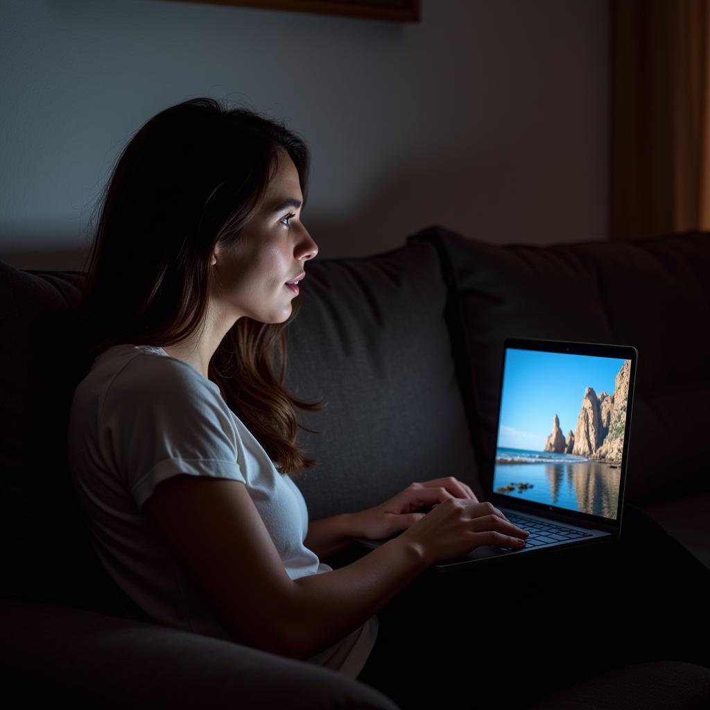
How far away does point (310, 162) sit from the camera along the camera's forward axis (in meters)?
1.79

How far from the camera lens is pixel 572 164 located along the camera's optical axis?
2334mm

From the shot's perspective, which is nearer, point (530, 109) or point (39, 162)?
point (39, 162)

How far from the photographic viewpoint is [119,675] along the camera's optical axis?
70cm

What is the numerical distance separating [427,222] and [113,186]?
1.11m

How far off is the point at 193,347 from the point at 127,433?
25 centimetres

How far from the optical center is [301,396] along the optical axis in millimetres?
1351

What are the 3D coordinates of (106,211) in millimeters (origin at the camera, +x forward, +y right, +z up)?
(1072, -332, 192)

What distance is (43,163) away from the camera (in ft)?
4.67

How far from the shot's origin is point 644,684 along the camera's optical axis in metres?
1.00

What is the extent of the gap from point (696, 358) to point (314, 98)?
1.02m

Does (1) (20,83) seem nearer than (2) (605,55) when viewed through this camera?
Yes

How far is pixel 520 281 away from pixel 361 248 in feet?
1.43

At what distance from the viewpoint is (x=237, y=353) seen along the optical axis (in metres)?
1.28

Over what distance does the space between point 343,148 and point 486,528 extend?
108 centimetres

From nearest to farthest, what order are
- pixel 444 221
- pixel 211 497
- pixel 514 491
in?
pixel 211 497
pixel 514 491
pixel 444 221

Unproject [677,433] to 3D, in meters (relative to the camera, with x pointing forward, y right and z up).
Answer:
(1.67, 0.67, -0.16)

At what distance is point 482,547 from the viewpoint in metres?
1.06

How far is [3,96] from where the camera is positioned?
53.9 inches

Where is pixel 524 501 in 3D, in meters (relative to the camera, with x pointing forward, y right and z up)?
(1.30, 0.27, -0.24)

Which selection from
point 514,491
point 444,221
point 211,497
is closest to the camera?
point 211,497

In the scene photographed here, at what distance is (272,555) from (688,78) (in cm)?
200

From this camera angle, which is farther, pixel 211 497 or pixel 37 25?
pixel 37 25
